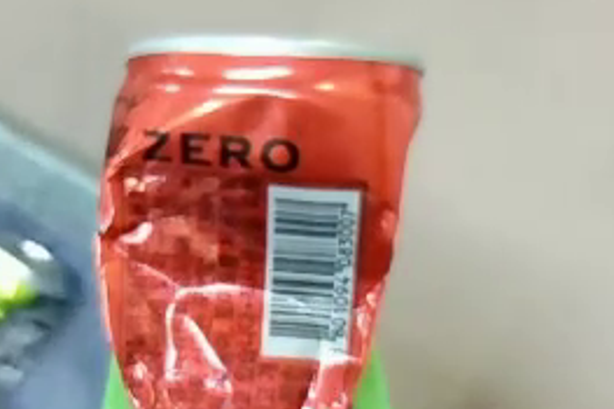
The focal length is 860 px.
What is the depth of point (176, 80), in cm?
11.3
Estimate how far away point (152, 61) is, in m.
0.116
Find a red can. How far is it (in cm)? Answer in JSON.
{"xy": [262, 283], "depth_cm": 11.3}
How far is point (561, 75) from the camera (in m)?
0.363
